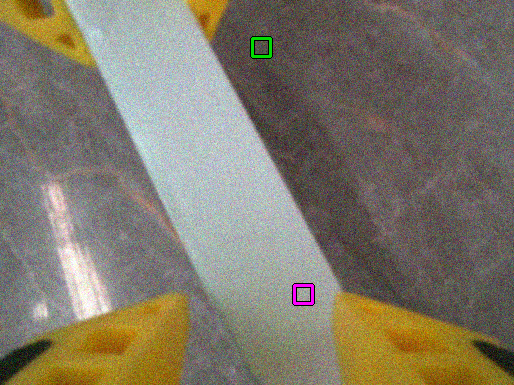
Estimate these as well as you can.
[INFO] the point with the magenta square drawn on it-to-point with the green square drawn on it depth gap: 153 millimeters
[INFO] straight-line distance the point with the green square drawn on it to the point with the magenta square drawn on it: 214 millimeters
